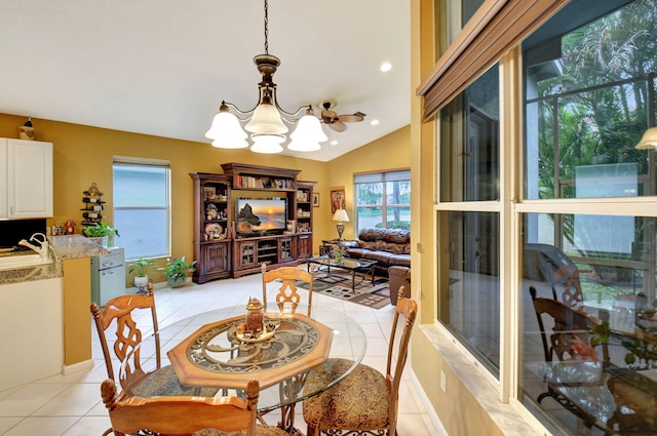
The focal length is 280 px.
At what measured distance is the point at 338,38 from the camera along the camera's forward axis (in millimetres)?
3158

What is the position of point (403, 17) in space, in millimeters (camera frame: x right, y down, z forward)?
(800, -2122, 3004)

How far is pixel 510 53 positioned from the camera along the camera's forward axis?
1301mm

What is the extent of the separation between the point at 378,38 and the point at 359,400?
3525 mm

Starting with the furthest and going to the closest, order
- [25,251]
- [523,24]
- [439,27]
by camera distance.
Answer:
[25,251] > [439,27] > [523,24]

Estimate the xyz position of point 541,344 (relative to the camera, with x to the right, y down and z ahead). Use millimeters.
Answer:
(934, 554, 1243)

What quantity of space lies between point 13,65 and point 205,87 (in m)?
1.79

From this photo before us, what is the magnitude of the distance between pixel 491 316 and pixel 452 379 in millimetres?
432

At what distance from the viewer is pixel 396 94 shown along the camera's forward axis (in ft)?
15.9

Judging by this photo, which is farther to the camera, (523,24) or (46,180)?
(46,180)

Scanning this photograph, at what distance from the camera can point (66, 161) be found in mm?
4129

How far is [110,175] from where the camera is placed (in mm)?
4543

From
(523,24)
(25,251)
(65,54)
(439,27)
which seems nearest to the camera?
(523,24)

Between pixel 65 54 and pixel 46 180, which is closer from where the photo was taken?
pixel 65 54

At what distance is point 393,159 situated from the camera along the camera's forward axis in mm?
6863

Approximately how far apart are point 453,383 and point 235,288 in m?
4.18

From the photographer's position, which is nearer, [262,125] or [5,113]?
[262,125]

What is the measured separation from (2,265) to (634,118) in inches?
162

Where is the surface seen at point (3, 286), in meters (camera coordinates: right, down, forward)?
(-2.57, 0.54, 2.24)

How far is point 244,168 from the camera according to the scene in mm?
5891

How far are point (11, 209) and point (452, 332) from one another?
16.8ft

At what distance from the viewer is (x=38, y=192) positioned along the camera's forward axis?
372 cm

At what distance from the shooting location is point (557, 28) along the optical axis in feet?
3.74
